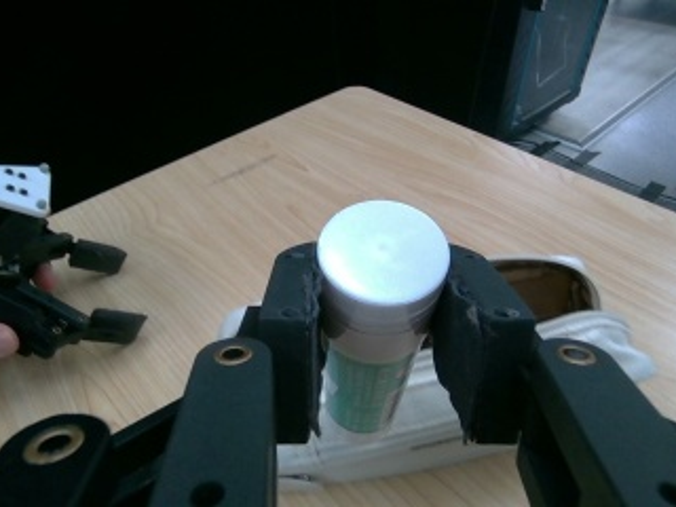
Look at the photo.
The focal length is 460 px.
The depth of the point at column 565, row 328 is 19.4 cm.
The depth of the point at column 298, row 227 is 42.8 cm.
The depth of the point at column 1, row 220 is 26.7 cm.
